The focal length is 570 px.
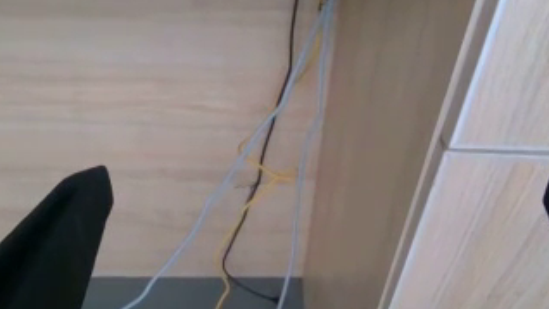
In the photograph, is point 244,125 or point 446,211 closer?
point 446,211

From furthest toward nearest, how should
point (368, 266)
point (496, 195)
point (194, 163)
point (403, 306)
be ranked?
point (194, 163) > point (368, 266) > point (403, 306) > point (496, 195)

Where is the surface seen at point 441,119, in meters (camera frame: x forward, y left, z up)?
(0.400, -0.119, 0.023)

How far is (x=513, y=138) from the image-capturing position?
0.411 meters

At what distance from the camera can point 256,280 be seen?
1229mm

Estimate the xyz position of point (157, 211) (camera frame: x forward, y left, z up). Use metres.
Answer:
(1.114, 0.229, -0.116)

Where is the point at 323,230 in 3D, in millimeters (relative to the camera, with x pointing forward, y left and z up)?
(904, -81, -126)

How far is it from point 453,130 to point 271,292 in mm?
883

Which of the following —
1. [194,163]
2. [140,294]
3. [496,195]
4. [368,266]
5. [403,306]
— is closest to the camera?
[496,195]

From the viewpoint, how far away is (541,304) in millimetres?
512

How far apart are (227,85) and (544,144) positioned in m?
0.588

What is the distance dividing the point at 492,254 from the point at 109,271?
96.6 centimetres

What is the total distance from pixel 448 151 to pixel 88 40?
644 millimetres

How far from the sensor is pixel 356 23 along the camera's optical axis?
689 millimetres

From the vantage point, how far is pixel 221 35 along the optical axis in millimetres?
868

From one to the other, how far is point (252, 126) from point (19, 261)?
88.6cm

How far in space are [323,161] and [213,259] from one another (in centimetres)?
40.9

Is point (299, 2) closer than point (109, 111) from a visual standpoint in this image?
Yes

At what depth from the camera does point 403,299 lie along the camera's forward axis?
1.665ft

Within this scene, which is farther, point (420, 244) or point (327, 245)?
point (327, 245)

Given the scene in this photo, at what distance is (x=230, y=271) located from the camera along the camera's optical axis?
4.026 feet

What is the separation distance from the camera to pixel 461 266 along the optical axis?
1.564 feet

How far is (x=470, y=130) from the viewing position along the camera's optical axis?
0.402 meters
